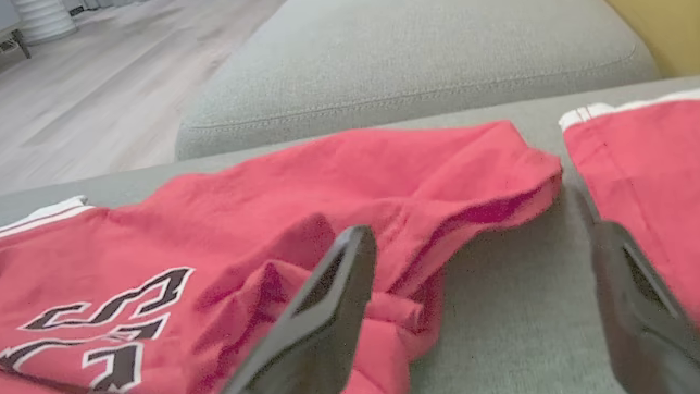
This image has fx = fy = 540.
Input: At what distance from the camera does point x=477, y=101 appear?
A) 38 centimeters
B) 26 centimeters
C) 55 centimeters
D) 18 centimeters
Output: C
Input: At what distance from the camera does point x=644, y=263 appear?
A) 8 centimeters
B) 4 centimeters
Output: A
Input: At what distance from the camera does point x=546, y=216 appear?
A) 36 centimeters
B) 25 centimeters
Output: B
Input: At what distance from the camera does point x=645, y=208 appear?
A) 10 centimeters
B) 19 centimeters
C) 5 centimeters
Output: B
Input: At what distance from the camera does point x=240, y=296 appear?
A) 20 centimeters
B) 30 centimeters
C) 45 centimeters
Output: A
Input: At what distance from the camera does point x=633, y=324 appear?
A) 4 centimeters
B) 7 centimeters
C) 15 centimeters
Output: B
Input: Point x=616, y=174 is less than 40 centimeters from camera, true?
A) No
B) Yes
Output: B
